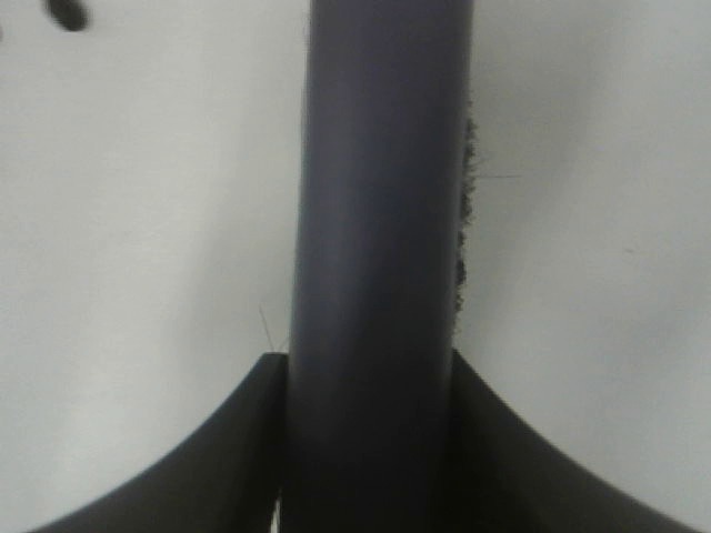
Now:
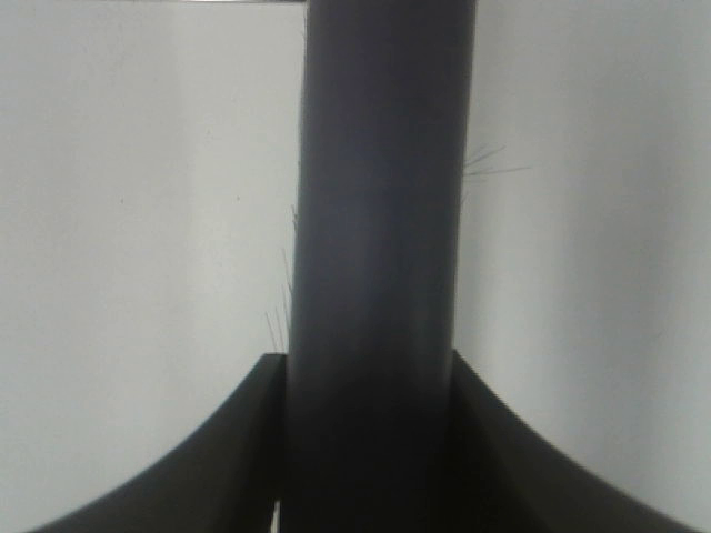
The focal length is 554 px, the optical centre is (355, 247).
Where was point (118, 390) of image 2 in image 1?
hidden
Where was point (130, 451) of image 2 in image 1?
out of view
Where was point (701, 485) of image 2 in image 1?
out of view
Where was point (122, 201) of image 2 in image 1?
[625, 246]
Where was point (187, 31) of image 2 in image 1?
out of view
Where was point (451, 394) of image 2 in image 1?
on the gripper
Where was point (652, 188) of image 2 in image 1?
out of view
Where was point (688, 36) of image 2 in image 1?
out of view
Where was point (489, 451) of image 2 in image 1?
on the gripper
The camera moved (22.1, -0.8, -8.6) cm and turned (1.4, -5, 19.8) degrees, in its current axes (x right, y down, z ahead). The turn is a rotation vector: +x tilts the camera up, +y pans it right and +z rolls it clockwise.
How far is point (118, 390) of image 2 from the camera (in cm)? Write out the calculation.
In image 1: hidden, so can't triangulate
Depth ≈ 28.3 cm
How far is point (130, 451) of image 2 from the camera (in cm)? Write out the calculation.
In image 1: out of view, so can't triangulate
Depth ≈ 28.6 cm
